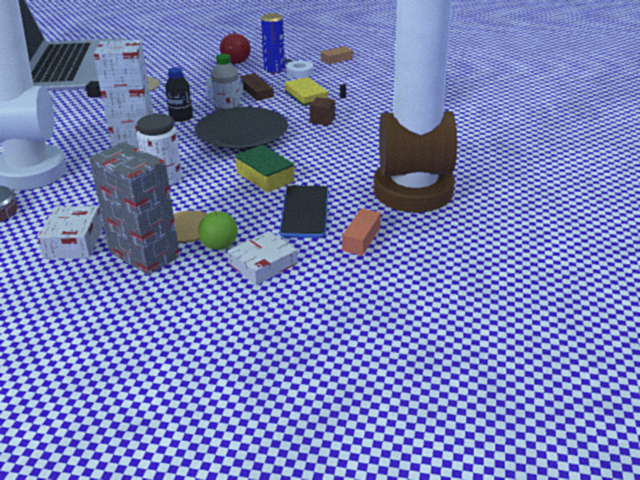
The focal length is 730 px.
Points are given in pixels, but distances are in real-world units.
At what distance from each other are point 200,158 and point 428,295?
0.586 meters

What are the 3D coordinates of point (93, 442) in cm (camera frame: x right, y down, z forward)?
(-26.7, 23.8, 86.1)

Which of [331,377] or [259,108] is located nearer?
[331,377]

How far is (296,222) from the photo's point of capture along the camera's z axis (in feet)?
4.031

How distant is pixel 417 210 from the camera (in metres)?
1.256

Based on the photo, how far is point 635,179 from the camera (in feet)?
4.419

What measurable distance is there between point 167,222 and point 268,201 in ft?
0.777

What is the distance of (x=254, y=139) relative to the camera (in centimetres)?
149.2

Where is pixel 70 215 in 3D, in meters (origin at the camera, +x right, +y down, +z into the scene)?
(-0.407, -0.040, 1.192)

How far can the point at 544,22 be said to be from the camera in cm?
207.9

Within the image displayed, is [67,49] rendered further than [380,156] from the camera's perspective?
Yes

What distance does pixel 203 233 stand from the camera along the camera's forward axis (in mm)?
1149

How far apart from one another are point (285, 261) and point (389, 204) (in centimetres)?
24.6

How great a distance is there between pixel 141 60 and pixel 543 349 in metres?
0.880

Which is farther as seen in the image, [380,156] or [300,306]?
[380,156]

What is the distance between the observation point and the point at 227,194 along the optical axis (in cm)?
132.3

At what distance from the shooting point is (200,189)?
1339 mm
